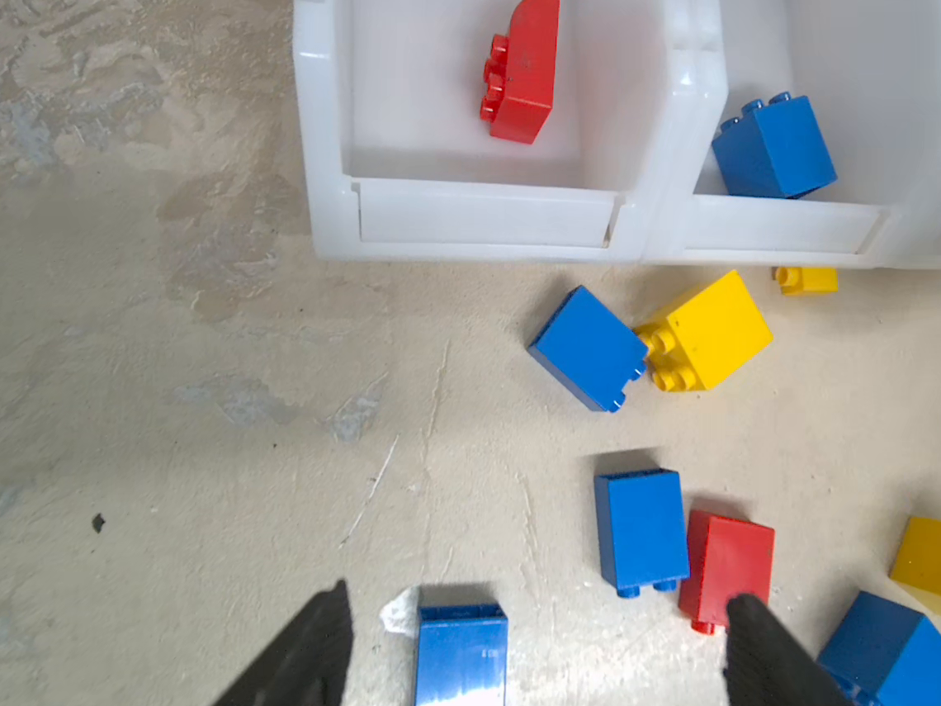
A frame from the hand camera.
[request] With the wrist camera held in place, toward which side should the blue brick at pixel (889, 659) be moved to centre it horizontally in the image?
[reply] left
[request] On which side of the small yellow brick at pixel (801, 280) does the gripper appear in the picture, right or left?
[reply] left
[request] robot gripper, avoid the blue brick at pixel (889, 659): which vertical image direction?
[reply] up
[request] Judging by the image, which way, down or up, should the small yellow brick at pixel (801, 280) go to reach the blue brick at pixel (889, 659)?
[reply] down
